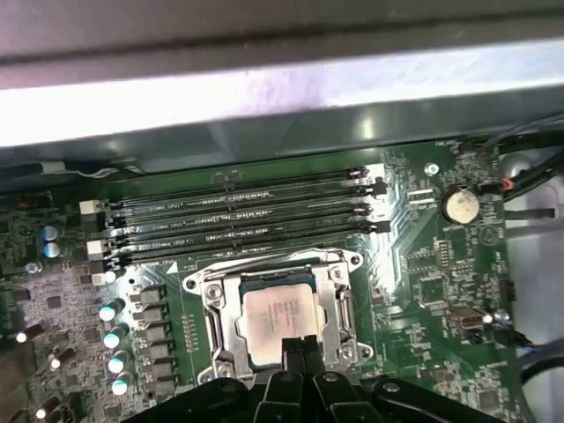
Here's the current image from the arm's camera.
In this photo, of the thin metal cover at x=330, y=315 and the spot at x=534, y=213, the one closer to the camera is the thin metal cover at x=330, y=315.
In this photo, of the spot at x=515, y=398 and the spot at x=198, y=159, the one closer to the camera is the spot at x=198, y=159.
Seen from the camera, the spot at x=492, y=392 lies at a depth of 216 millimeters.
